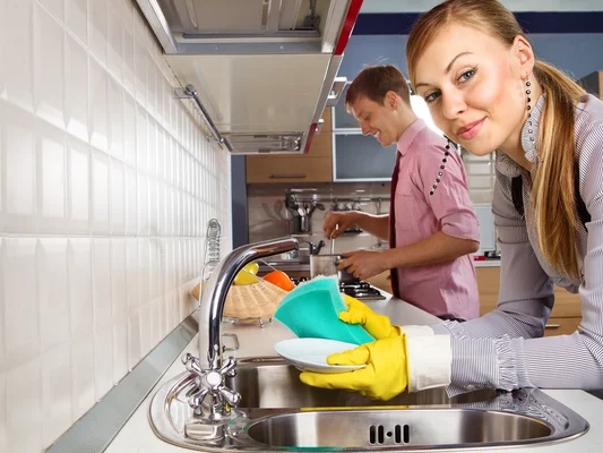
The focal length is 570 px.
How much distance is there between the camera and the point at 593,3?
4640 mm

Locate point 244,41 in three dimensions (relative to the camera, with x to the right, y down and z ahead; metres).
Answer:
(-0.13, -0.42, 1.27)

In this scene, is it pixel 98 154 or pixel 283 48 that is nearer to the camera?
pixel 98 154

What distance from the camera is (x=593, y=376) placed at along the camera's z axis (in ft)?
2.84

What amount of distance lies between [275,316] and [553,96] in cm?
66

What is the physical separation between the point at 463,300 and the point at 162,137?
1312mm

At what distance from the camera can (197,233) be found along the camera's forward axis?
1.81 m

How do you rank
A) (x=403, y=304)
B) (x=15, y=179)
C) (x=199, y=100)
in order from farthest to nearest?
(x=403, y=304) > (x=199, y=100) > (x=15, y=179)

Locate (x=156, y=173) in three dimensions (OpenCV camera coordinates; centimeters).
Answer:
(-31, -11, 119)

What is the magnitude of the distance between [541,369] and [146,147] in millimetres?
797

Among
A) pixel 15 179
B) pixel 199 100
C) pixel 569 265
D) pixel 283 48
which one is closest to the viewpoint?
pixel 15 179

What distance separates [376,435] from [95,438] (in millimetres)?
425

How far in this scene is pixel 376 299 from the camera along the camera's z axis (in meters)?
2.16

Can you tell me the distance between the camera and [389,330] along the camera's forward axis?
1.15 metres

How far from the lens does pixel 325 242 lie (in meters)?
4.44

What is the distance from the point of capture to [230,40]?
126cm

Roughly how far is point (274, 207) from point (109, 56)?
3.73 m

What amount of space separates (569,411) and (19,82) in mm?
798

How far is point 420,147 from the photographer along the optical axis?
6.95ft

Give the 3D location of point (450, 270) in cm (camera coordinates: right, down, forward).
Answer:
(55, 16, 209)

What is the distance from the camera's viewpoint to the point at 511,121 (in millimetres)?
1033

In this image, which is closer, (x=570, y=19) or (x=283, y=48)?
(x=283, y=48)

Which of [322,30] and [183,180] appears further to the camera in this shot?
[183,180]
